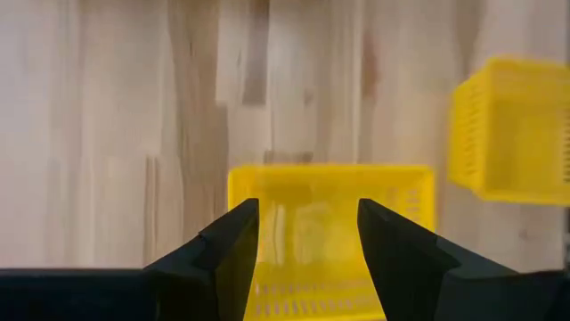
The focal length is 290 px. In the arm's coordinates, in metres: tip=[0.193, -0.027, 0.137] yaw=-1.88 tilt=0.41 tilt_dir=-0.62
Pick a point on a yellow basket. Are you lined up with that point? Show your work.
Yellow basket: pixel (509, 152)
Where the gripper would land: (277, 190)
Gap right in the picture: about 0.243 m
Gap up in the picture: about 0.036 m
Picture right, in the arm's axes = (cos(yaw), sin(yaw)) = (cos(-1.88), sin(-1.88)) = (-0.304, -0.953)
Picture up, in the arm's axes = (-sin(yaw), cos(yaw)) = (0.953, -0.304)
Move = gap right * picture right + gap up * picture up = 0.243 * (-0.304, -0.953) + 0.036 * (0.953, -0.304) = (-0.040, -0.243) m
Goal = tip + move = (0.193, -0.027) + (-0.040, -0.243) = (0.153, -0.270) m
Distance to move = sqrt((-0.040)^2 + (-0.243)^2) = 0.246 m
Lined up (within 0.02 m)? 0.246 >= 0.02, so no
